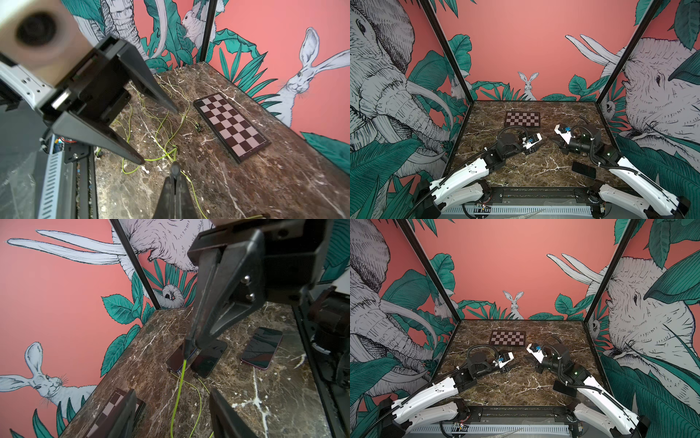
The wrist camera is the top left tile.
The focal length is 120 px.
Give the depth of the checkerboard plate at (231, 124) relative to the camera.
About 46.3 centimetres.
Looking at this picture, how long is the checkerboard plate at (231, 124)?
About 27.3 centimetres.
